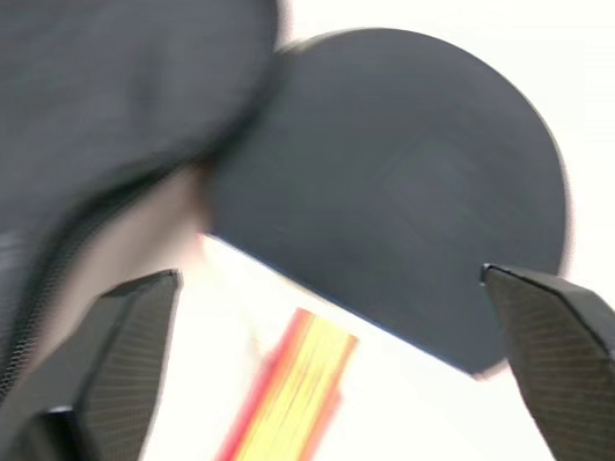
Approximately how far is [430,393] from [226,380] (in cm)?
7.9

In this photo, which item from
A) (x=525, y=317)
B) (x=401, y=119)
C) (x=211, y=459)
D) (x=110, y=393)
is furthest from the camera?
(x=401, y=119)

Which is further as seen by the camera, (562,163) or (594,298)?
(562,163)

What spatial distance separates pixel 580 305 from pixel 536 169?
0.544 feet

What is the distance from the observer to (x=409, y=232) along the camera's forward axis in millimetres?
201

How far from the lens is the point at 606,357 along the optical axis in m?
0.067

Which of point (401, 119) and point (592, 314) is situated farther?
point (401, 119)

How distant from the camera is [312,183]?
202mm

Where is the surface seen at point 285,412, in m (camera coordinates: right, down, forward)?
(-0.008, 0.063, 0.156)

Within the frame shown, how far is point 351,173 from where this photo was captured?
20.8 centimetres

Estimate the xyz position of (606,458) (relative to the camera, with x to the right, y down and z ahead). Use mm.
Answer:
(43, 33, 66)

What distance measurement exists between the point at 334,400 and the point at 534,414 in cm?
8.8

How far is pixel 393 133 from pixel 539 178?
73mm

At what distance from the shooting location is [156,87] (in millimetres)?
202

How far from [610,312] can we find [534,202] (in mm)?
153

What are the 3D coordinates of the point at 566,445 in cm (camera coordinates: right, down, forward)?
(4.2, 3.5, 7.5)

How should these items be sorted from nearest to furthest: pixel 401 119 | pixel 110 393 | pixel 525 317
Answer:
pixel 110 393
pixel 525 317
pixel 401 119

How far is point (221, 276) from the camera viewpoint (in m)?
0.182

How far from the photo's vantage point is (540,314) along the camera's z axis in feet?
0.277

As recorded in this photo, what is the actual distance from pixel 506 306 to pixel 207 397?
0.112 metres

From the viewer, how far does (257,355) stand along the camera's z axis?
0.173m

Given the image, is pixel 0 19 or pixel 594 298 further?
pixel 0 19

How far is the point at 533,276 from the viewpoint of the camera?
3.64 inches
